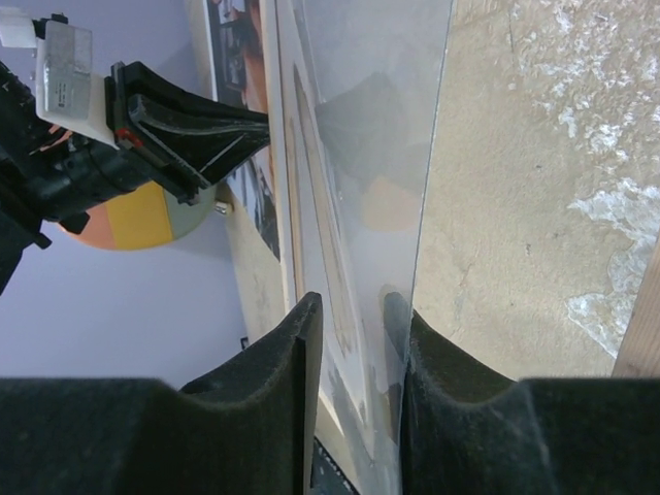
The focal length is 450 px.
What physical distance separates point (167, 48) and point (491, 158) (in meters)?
0.785

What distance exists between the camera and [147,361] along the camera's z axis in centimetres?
84.3

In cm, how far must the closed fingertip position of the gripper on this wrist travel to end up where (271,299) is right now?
46.2

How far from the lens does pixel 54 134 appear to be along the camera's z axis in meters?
0.356

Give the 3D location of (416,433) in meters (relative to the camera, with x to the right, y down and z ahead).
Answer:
(0.015, 0.033, 0.079)

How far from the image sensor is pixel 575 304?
15.1cm

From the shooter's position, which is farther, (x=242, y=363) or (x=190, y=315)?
(x=190, y=315)

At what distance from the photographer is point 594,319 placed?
0.145 m

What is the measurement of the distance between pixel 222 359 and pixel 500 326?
78.5cm

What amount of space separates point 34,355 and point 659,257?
2.952 feet

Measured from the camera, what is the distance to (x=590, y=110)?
0.437ft

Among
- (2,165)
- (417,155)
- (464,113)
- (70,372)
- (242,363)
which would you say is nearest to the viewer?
(242,363)

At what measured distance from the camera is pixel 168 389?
4.2 centimetres

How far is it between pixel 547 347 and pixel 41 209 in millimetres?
385

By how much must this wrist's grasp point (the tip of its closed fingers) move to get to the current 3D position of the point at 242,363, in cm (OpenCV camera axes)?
(-2.5, 0.5, -6.2)

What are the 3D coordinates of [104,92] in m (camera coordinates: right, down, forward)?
(-0.154, -0.107, 0.317)

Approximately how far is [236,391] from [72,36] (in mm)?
302

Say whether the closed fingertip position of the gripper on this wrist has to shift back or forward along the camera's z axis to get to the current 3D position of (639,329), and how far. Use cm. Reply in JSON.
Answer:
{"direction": "back", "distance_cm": 3.3}

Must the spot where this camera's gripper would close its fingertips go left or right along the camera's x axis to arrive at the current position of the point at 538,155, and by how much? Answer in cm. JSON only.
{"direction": "right", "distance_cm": 6.6}

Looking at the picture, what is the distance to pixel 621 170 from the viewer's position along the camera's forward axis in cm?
12.7

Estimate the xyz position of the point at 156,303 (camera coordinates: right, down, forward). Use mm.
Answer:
(-316, 103, 836)

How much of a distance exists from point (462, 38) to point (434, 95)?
1.14 inches

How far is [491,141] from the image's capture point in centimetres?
17.5

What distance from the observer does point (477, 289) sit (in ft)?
0.658

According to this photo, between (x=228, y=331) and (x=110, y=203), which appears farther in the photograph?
(x=228, y=331)

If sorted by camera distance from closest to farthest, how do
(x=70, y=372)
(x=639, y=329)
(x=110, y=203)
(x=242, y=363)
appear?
(x=242, y=363)
(x=639, y=329)
(x=110, y=203)
(x=70, y=372)

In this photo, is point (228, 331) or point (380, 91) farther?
point (228, 331)
